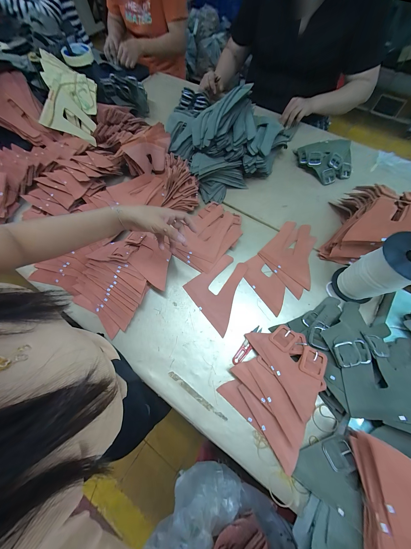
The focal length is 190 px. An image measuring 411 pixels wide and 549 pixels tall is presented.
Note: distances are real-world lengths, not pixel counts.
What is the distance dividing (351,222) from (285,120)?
0.539m

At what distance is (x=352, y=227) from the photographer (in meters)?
0.442

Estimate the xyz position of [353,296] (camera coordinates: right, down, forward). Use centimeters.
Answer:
(35.9, 5.2, 45.1)

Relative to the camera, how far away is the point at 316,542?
0.293m

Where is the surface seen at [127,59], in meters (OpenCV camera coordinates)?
(-0.323, -0.892, 0.776)

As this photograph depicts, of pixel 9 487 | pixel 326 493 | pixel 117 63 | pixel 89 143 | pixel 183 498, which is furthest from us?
pixel 117 63

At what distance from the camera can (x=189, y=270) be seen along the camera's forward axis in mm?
512

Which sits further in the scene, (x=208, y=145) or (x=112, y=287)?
(x=208, y=145)

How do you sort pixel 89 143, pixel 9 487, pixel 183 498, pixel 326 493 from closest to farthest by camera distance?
pixel 9 487 < pixel 326 493 < pixel 183 498 < pixel 89 143

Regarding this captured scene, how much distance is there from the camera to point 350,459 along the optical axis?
0.321 m

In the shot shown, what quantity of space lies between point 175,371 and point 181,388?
3.8cm

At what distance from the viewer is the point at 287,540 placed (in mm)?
437

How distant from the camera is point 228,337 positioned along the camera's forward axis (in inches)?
17.36

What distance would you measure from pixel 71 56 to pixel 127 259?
2.165 ft

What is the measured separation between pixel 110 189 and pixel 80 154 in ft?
0.602

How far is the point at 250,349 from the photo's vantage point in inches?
16.97

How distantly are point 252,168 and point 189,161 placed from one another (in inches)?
7.86

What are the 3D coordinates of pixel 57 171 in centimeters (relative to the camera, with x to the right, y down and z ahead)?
(-46.7, -32.4, 58.8)

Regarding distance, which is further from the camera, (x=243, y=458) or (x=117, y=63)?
(x=117, y=63)

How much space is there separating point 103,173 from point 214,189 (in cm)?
36.0

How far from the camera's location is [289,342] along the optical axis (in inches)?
15.82

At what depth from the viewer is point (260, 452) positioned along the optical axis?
1.179 feet

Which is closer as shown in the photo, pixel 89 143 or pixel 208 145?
pixel 208 145
